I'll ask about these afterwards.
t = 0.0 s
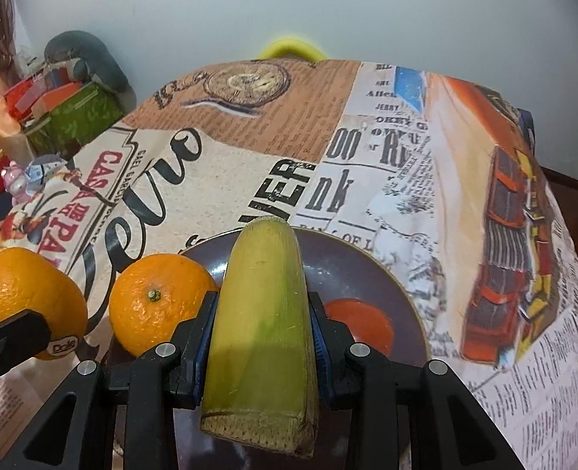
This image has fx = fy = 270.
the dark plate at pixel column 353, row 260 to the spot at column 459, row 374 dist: 0.107 m
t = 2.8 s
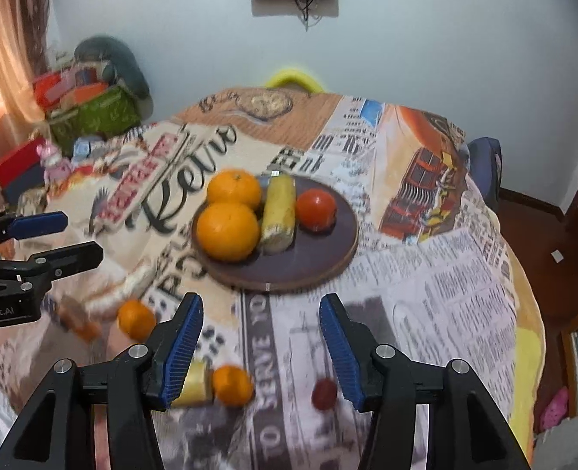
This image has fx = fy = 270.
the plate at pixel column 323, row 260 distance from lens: 0.274 m
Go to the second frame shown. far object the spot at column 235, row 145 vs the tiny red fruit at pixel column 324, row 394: the spot at column 235, row 145
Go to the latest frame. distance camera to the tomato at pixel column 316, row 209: 0.289 m
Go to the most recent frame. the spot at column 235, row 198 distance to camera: 0.290 m
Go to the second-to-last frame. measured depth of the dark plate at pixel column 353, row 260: 0.171 m
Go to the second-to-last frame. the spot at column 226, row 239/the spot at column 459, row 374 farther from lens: the spot at column 226, row 239
